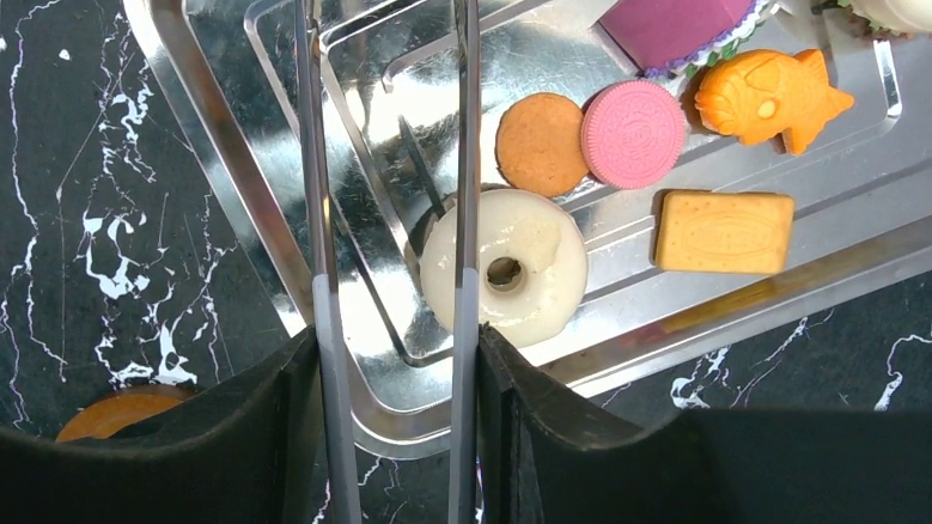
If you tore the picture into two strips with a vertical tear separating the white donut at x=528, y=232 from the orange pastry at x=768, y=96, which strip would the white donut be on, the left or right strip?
Left

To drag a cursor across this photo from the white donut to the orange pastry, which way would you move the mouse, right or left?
Right

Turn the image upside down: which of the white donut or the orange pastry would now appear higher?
The white donut

